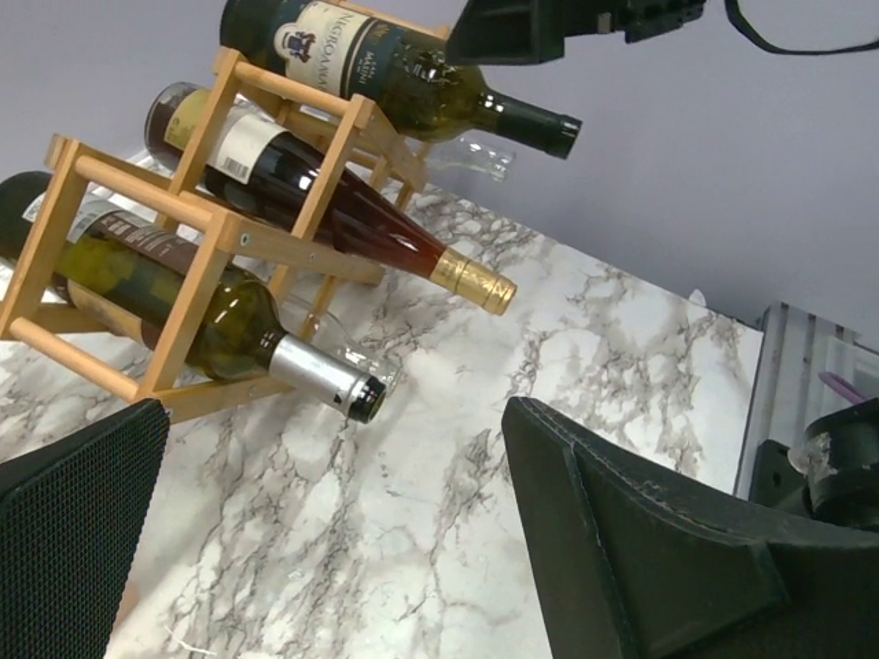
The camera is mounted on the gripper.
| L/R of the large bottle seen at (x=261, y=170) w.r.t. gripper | left |
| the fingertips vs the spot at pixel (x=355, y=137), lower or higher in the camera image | lower |
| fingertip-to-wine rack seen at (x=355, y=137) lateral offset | right: 0.4cm |
